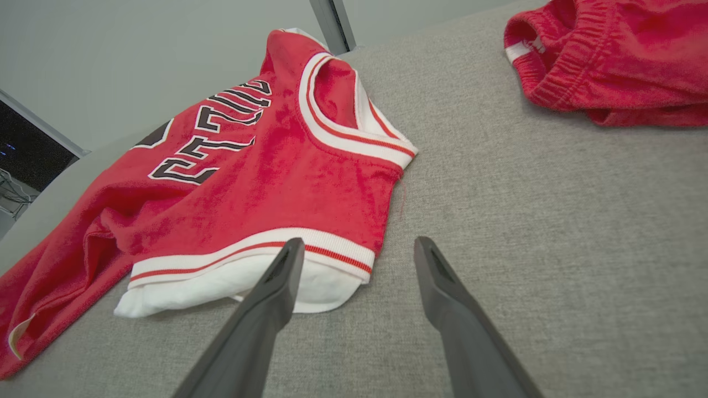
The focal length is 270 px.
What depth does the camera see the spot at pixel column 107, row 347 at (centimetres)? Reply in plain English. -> 17.7 cm.
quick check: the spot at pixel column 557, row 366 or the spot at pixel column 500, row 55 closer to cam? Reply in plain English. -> The spot at pixel column 557, row 366 is closer to the camera.
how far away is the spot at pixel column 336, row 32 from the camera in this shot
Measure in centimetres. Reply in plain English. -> Around 60.7 cm.
